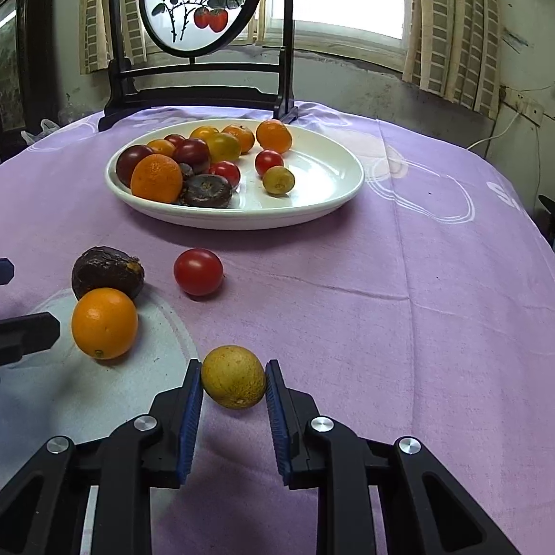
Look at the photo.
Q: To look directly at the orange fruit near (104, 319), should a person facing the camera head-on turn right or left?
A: right
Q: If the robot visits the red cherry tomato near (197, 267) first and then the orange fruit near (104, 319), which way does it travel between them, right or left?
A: left
